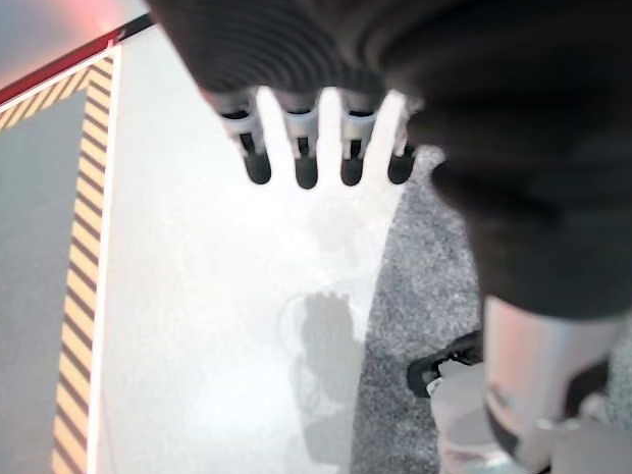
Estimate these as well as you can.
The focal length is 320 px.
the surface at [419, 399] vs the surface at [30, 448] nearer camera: surface at [419, 399]
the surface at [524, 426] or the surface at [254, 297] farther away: surface at [254, 297]
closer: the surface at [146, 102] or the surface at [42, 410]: surface at [42, 410]
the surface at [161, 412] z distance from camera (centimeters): 64
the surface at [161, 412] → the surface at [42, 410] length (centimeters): 29
